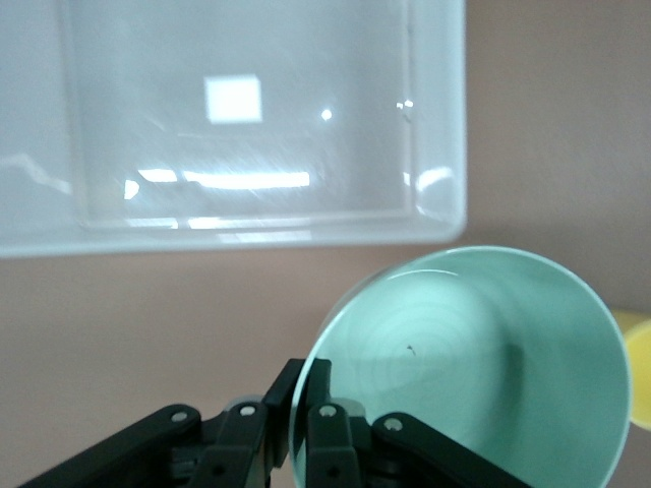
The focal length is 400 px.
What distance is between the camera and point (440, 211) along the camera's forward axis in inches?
11.17

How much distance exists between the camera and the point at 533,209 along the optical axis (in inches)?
13.26

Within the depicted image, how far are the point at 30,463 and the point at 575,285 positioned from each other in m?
0.47

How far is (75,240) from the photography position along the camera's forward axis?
1.070 ft

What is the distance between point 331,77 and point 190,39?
0.12m

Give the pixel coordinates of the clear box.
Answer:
(235, 133)

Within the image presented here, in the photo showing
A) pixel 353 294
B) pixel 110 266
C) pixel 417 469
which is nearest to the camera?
pixel 417 469

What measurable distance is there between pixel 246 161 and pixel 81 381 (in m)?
0.25

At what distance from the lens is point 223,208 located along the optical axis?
0.34m

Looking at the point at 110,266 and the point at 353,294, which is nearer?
the point at 353,294

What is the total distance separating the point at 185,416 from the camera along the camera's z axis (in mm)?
111

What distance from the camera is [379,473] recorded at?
0.11 metres

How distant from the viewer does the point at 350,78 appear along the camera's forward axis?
1.080 ft

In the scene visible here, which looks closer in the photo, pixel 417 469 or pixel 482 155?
pixel 417 469

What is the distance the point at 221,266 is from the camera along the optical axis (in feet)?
1.14

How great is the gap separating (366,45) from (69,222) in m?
0.29

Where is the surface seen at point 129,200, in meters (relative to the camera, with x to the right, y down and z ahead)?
(-0.174, -0.042, 0.343)

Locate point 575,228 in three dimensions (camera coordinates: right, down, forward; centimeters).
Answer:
(21.3, -1.7, 33.8)
